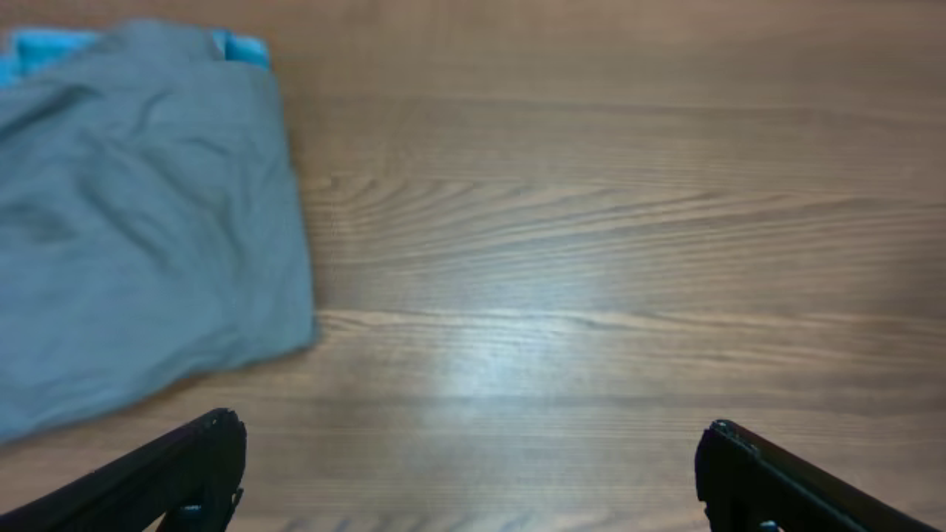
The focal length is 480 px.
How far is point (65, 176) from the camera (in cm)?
30.9
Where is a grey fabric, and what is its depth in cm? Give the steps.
Location: (155, 282)
Edges: (100, 39), (161, 385)
Apparent size = sqrt((161 - 100)**2 + (385 - 39)**2) = 351 px
Real size ~ 24.4 cm
Distance = focal length * real size / apparent size = 480 * 24.4 / 351 = 33.4 cm
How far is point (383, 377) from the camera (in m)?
0.396
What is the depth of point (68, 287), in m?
0.299
